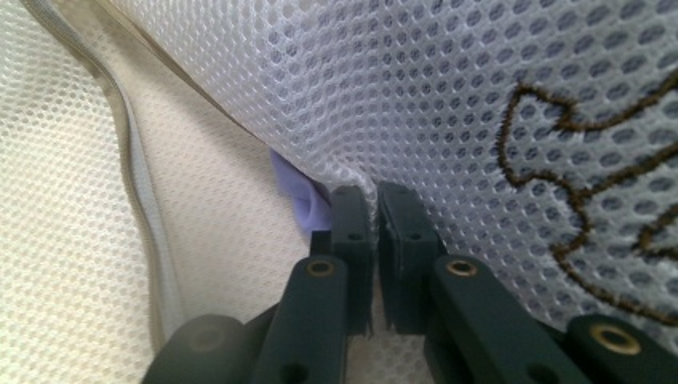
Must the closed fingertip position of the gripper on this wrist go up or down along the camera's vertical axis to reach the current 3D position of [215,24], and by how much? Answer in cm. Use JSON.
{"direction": "up", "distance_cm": 6.2}

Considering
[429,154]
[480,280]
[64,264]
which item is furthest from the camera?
[64,264]

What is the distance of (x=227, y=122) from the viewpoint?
15.8 centimetres

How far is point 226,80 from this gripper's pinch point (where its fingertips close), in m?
0.07

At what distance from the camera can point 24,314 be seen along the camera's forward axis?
0.13m

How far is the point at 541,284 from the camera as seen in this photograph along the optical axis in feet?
0.26

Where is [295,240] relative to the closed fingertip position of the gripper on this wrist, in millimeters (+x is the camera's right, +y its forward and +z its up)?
(-26, 22, -12)

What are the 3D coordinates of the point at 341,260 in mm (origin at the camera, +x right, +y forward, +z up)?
(1, 70, -14)

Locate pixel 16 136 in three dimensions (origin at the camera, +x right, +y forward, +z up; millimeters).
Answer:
(-141, 151, 24)

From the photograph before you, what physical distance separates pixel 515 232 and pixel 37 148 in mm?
188

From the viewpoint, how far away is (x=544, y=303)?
77 mm

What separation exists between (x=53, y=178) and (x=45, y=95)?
0.125 feet

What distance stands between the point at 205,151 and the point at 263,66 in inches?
2.36

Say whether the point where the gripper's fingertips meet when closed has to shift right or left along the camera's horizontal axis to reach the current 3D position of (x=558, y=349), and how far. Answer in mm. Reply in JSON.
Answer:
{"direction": "right", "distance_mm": 23}

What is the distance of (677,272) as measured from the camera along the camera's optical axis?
75 mm

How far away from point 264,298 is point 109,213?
7.5 centimetres

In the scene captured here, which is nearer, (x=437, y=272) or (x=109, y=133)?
(x=437, y=272)

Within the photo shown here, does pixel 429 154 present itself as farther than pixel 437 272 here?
Yes

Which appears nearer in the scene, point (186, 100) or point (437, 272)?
point (437, 272)

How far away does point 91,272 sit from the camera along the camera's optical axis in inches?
5.21

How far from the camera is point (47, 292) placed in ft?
0.43

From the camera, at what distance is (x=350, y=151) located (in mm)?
116

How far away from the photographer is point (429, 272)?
0.247 feet

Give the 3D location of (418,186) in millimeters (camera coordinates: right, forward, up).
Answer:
(23, 99, 1)

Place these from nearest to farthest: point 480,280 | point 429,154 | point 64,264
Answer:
point 480,280 → point 429,154 → point 64,264

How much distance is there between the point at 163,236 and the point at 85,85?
0.255ft
